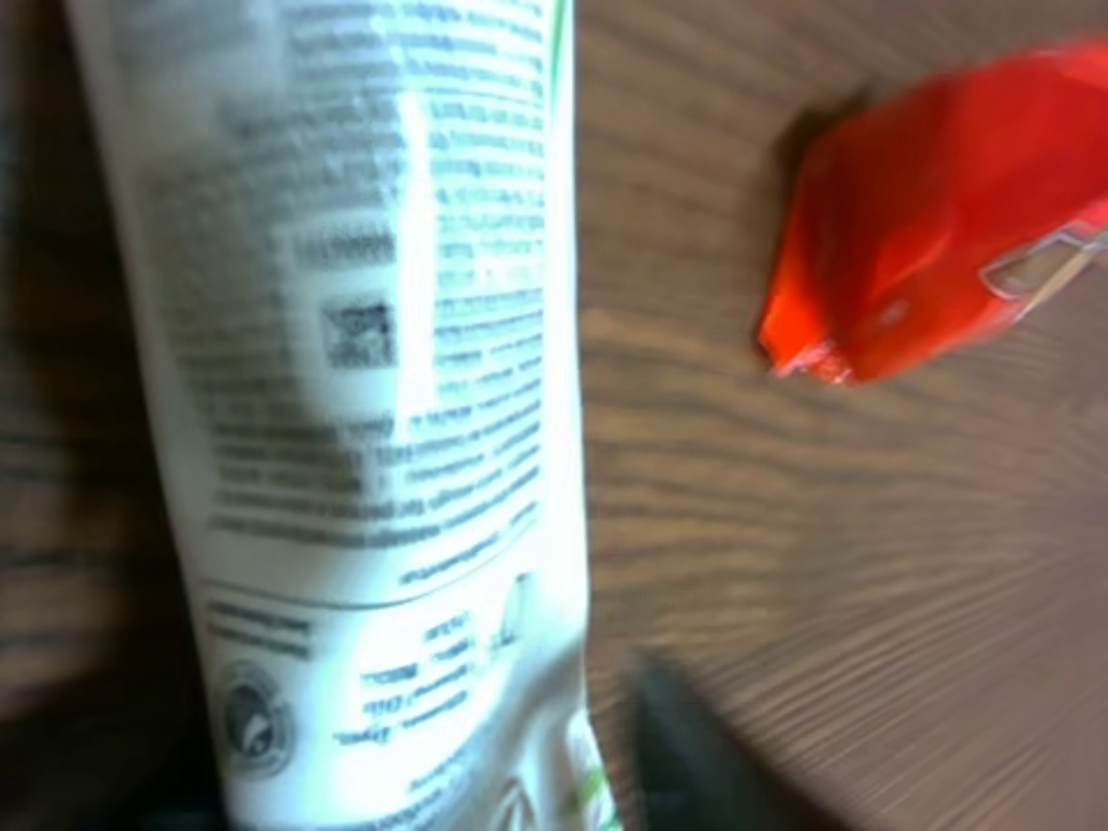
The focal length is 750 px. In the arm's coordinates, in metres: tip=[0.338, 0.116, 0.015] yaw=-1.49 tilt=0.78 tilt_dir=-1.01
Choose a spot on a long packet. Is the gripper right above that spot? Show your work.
Long packet: pixel (340, 135)
Spot straight below the gripper: (364, 633)
Error right in the image ≈ -0.026 m
Error up in the image ≈ 0.060 m
Image right, in the arm's axes = (cos(yaw), sin(yaw)) = (cos(-1.49), sin(-1.49)) = (0.081, -0.997)
Image up, in the arm's axes = (-sin(yaw), cos(yaw)) = (0.997, 0.081)
Move = error right × image right + error up × image up = -0.026 × (0.081, -0.997) + 0.060 × (0.997, 0.081) = (0.058, 0.031) m
New position = tip + move = (0.338, 0.116) + (0.058, 0.031) = (0.396, 0.147) m
Length of the move = √(0.058² + 0.031²) = 0.066 m
Lined up (within 0.02 m)? 0.066 ≥ 0.02, so no
